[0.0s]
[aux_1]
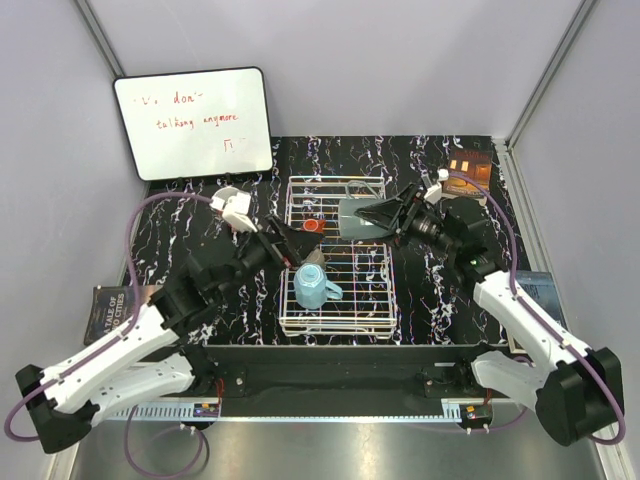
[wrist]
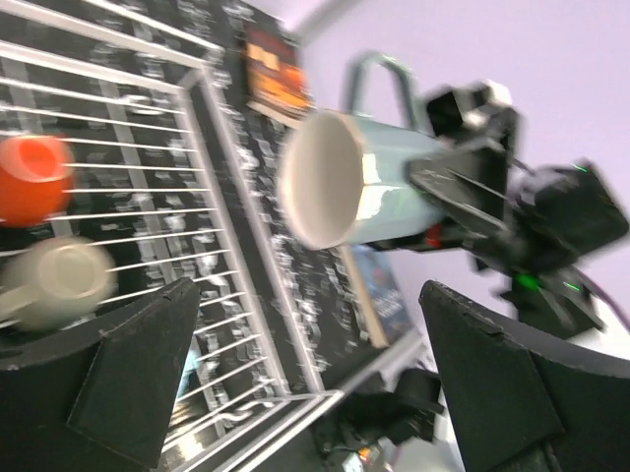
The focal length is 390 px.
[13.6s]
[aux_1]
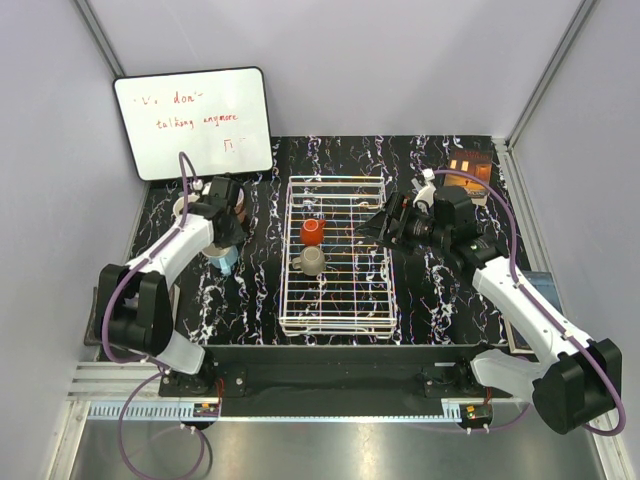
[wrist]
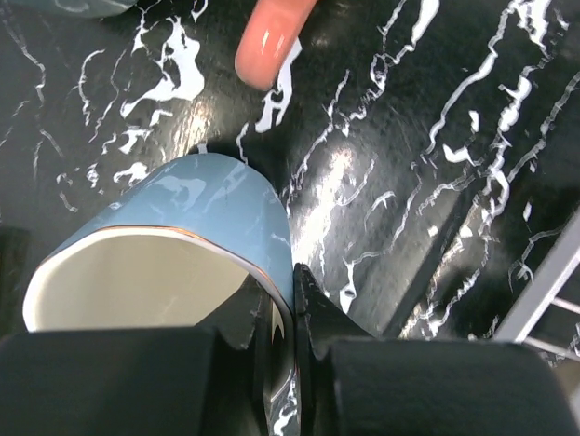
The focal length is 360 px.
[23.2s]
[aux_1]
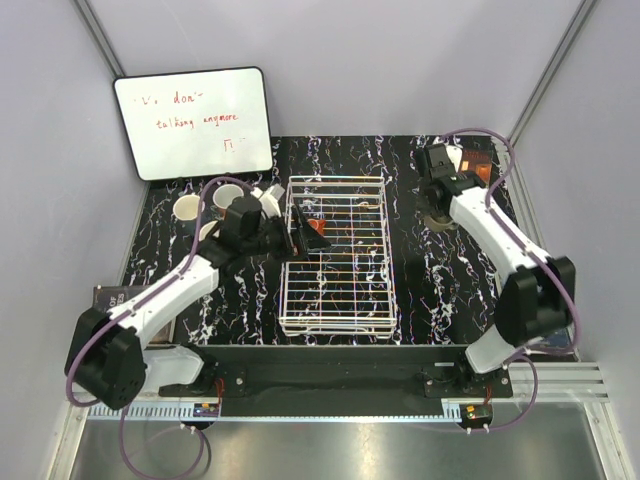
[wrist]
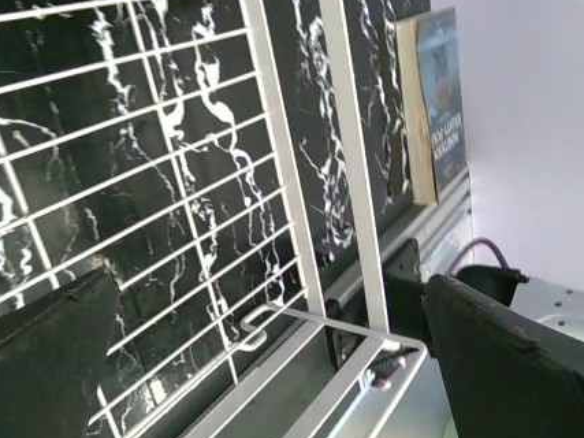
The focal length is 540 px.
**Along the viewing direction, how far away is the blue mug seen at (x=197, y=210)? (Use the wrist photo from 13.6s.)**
0.108 metres

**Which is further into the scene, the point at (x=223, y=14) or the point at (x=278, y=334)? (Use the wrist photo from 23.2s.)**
the point at (x=278, y=334)

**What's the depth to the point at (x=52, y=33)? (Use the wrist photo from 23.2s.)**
0.267 metres

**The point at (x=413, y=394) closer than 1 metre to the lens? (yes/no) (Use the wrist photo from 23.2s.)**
yes

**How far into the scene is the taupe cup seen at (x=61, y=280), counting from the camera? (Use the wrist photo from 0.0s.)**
0.262 metres

